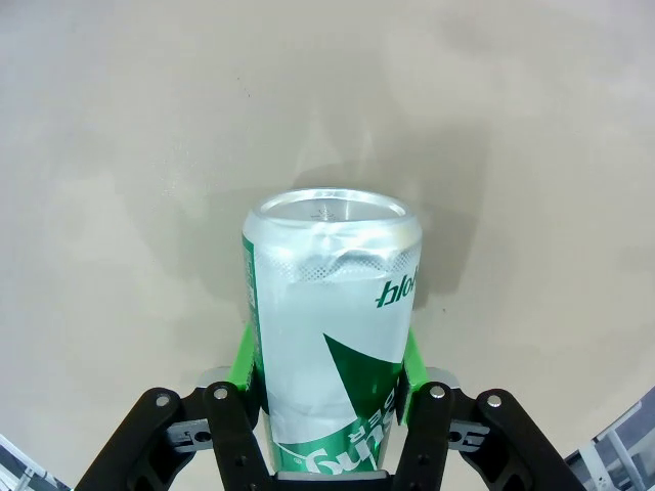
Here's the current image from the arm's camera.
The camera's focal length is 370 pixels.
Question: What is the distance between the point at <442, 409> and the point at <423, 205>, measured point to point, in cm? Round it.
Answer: I'd say 7 centimeters.

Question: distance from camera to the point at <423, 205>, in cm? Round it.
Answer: Looks like 13 centimeters.

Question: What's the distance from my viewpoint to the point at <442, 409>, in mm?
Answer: 94 millimeters from the camera.

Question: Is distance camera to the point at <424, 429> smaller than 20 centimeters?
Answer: Yep

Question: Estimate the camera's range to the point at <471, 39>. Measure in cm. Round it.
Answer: That's 11 centimeters.

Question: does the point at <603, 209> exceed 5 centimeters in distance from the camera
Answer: Yep

